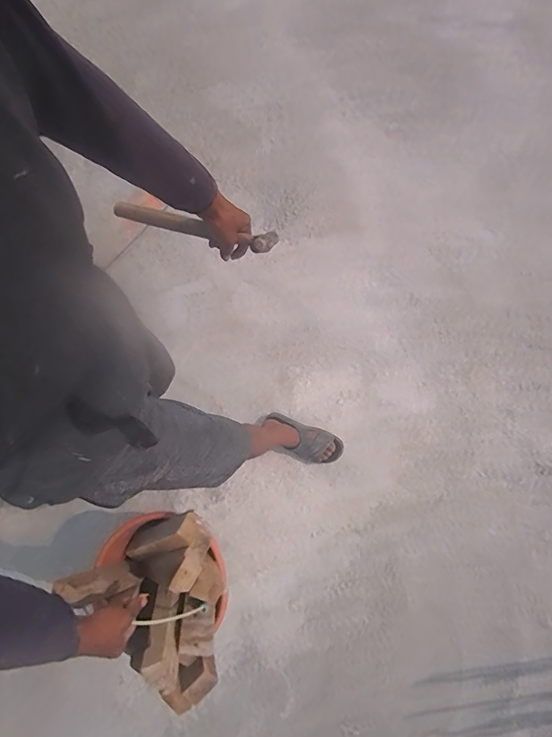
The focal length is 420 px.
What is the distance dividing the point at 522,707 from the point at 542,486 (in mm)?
692

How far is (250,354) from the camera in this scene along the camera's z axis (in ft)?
5.289

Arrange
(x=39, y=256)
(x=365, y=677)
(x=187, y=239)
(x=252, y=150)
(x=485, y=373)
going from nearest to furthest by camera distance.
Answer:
(x=39, y=256), (x=365, y=677), (x=485, y=373), (x=187, y=239), (x=252, y=150)

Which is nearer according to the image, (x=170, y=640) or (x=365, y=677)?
(x=170, y=640)

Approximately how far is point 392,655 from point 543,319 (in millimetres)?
1320

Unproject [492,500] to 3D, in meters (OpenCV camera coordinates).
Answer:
(0.766, 0.465, 1.484)

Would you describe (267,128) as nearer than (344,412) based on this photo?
No

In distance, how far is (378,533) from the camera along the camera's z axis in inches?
55.73

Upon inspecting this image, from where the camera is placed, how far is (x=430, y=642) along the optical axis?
130.0 centimetres

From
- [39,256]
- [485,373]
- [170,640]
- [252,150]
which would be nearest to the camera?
[39,256]

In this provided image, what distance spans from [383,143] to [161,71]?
1157 millimetres

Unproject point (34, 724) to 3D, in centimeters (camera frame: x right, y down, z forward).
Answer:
(-72.7, 107.1, 126.0)

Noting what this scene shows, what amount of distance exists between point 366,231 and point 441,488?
41.20 inches

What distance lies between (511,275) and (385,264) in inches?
19.43

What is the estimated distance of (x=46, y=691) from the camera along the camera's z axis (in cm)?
129.9

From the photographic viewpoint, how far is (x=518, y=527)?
1.470 metres

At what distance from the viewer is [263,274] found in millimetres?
1723

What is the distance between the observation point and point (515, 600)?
4.589 ft

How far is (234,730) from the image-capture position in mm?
1281

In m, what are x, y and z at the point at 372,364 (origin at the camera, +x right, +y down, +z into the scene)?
(0.368, -0.015, 1.602)

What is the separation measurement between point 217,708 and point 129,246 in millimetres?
1661

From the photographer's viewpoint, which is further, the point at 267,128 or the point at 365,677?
the point at 267,128

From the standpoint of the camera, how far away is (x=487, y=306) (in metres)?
1.624
